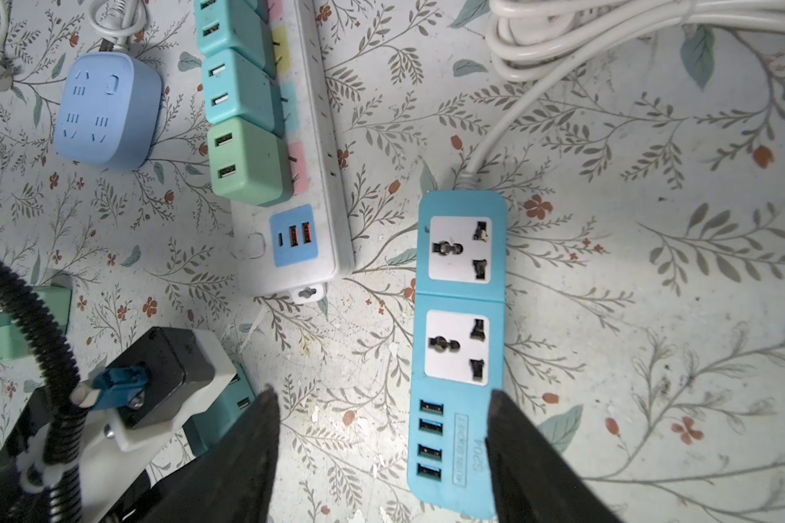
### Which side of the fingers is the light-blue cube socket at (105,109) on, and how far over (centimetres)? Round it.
24 cm left

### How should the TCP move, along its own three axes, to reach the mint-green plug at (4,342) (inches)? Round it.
14 in left, 6 in down and 7 in forward

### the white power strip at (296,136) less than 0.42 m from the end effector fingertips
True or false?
true

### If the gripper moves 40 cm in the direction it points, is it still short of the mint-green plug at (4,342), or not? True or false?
false

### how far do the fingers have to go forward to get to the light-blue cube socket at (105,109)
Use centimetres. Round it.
25 cm

